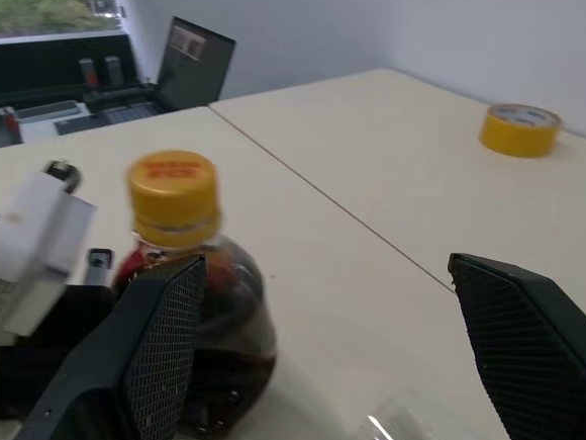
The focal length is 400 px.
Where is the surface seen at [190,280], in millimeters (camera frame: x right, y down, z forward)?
(-24, 14, 91)

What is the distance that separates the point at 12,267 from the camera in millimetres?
111

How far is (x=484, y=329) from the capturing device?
8.6cm

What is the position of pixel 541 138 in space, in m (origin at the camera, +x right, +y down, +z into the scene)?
(0.307, -0.101, 0.484)

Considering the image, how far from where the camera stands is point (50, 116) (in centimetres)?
92.2

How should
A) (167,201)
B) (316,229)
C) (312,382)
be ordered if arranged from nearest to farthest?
(167,201) < (312,382) < (316,229)

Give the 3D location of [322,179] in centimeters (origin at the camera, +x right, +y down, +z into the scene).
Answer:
(3.5, -4.4, 44.4)

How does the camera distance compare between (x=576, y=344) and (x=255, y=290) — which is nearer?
(x=576, y=344)

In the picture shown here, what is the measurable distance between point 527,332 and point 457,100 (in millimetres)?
688

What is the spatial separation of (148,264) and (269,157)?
366 mm

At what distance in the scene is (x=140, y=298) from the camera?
0.235 feet

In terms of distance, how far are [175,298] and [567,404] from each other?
0.233 feet

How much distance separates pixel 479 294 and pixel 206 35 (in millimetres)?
899

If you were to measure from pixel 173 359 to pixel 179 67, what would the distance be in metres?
0.96

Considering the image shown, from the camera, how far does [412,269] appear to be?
32.6 centimetres

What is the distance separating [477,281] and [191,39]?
3.090 feet

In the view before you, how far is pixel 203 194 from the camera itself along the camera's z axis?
127 millimetres

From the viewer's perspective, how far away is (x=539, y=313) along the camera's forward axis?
0.07 m

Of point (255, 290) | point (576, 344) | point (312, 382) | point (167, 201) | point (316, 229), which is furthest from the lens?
point (316, 229)

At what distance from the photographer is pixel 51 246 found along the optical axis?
125mm

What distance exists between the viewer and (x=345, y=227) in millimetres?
372

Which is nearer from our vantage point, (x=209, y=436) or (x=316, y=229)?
(x=209, y=436)

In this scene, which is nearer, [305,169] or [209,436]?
[209,436]
